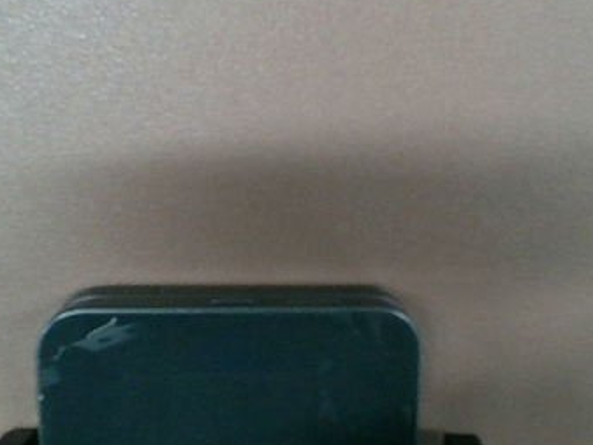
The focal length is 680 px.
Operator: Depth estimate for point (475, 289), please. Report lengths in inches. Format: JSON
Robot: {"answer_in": 6}
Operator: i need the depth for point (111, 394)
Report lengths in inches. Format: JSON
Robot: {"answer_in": 5}
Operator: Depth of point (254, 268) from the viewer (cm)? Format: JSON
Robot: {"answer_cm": 14}
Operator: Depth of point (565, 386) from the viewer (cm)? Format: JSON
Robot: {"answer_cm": 15}
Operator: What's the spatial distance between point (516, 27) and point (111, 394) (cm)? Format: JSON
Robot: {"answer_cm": 11}
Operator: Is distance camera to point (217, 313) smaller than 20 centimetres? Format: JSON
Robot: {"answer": true}
